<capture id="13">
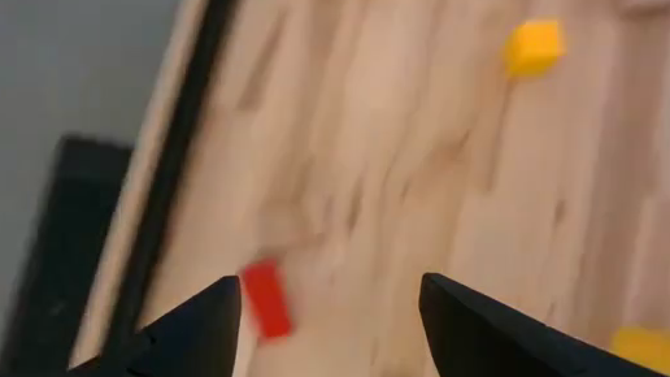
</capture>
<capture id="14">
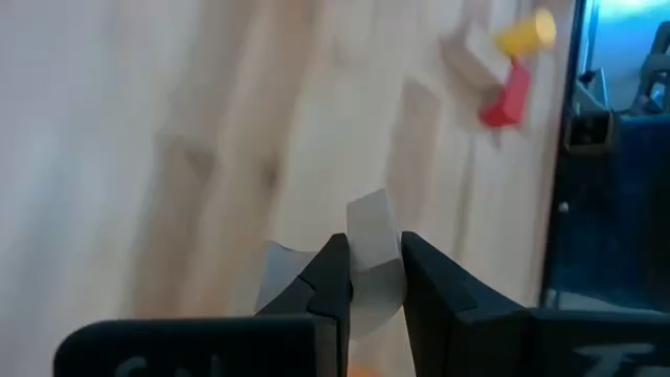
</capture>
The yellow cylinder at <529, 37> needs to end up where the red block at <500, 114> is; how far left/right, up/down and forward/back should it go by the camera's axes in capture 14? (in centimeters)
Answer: 1.5 cm left; 6.5 cm down; 2.3 cm forward
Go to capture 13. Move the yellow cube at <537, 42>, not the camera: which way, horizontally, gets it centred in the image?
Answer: left
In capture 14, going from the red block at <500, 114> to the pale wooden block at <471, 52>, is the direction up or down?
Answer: up
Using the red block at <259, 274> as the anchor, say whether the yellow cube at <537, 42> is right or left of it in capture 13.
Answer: right
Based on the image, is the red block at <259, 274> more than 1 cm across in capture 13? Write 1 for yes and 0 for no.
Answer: 1
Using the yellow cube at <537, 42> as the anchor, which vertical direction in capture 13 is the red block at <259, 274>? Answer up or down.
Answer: down
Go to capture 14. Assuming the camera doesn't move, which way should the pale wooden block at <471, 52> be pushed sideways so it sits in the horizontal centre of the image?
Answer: left
